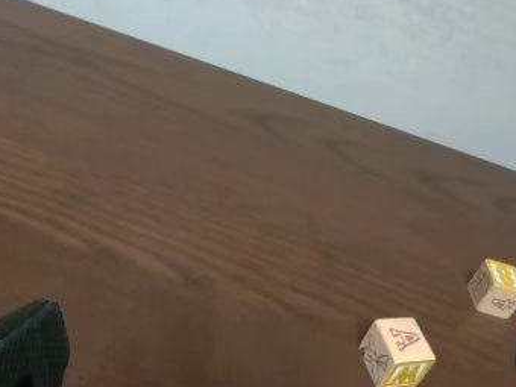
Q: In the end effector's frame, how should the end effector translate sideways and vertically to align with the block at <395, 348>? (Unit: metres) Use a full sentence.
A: In the gripper's frame, pointing the fingers straight at the block at <395, 348> calls for a shift of 0.063 m to the right and 0.157 m down.
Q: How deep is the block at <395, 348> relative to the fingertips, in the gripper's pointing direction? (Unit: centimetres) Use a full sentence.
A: To be level with the block at <395, 348>, the gripper must still advance 13.8 cm.
